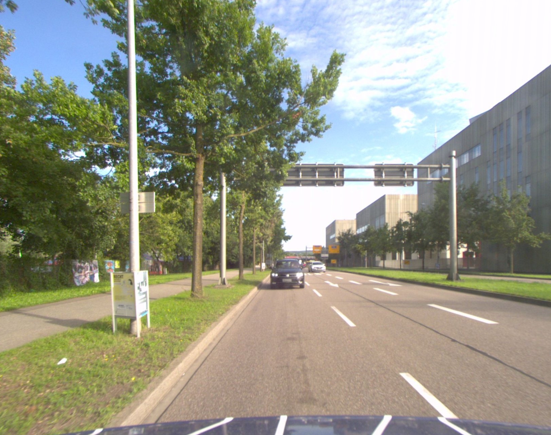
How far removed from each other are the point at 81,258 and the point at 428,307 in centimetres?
1930

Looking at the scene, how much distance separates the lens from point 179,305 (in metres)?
9.81

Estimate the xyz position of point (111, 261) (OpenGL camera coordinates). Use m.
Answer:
(-13.42, -3.71, -25.30)

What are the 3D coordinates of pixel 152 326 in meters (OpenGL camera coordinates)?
(-2.85, -2.55, -6.96)

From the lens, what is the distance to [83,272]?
20864 millimetres

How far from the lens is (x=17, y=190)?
1138 cm

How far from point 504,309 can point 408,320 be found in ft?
12.3

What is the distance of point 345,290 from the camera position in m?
15.3

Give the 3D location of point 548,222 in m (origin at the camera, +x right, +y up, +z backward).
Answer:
(30.91, -0.68, -34.21)

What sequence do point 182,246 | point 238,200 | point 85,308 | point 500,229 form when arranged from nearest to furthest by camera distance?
point 85,308, point 238,200, point 500,229, point 182,246

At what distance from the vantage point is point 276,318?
846cm

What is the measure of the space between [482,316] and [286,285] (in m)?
10.0

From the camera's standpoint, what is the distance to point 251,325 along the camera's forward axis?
24.9 feet

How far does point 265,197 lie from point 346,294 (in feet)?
18.7

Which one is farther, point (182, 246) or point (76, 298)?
point (182, 246)

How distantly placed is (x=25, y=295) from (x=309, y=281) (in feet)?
53.3

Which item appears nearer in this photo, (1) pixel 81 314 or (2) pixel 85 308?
(1) pixel 81 314

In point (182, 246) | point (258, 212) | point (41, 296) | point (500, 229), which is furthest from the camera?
point (182, 246)

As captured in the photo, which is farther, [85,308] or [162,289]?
[162,289]

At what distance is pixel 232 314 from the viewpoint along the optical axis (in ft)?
27.8

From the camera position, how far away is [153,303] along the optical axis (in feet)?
35.7

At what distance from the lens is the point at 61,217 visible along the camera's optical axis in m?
16.8

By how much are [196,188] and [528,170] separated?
144 ft
